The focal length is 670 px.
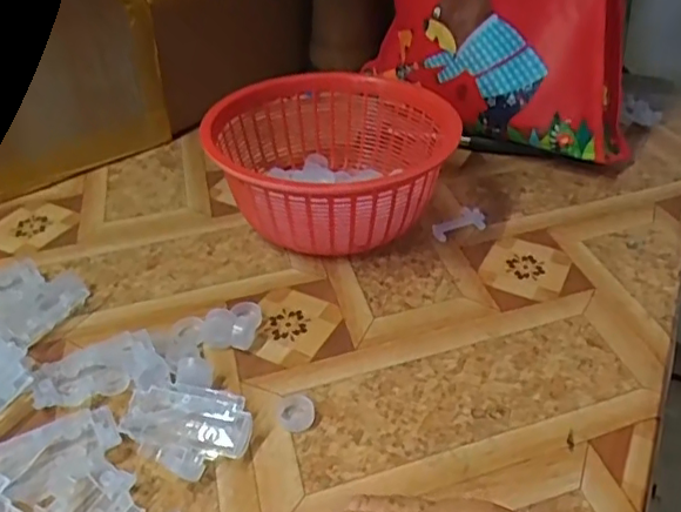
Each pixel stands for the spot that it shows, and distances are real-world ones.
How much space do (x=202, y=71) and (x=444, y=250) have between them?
19.71 inches

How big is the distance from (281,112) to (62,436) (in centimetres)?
33.7

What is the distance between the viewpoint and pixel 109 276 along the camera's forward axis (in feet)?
1.585

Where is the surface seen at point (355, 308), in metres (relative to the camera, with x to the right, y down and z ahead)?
(0.010, 0.036, 0.454)

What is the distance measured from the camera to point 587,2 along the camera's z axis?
62.6 cm

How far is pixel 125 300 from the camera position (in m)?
0.464

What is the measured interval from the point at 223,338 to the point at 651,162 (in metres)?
0.466

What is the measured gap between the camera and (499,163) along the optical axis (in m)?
0.648

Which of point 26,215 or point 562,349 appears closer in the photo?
point 562,349

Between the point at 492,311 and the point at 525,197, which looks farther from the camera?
the point at 525,197

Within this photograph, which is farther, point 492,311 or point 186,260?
point 186,260

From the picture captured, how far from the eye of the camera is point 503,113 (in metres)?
0.625

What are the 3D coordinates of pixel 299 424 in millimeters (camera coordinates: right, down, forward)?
(-23, 94, 370)

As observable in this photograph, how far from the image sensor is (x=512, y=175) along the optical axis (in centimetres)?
62.9

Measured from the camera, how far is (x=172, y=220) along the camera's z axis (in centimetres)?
54.7

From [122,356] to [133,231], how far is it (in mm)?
154

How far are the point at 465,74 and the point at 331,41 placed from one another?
240 mm

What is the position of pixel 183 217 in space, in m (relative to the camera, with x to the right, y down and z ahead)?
(-0.130, -0.032, 0.553)

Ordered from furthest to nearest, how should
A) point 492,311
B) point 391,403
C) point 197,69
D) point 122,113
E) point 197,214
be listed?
point 197,69 → point 122,113 → point 197,214 → point 492,311 → point 391,403

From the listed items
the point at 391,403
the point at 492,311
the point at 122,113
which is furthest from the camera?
the point at 122,113

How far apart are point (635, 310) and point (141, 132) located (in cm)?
46.1

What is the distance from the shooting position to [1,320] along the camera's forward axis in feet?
1.399

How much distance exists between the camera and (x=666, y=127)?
28.73 inches
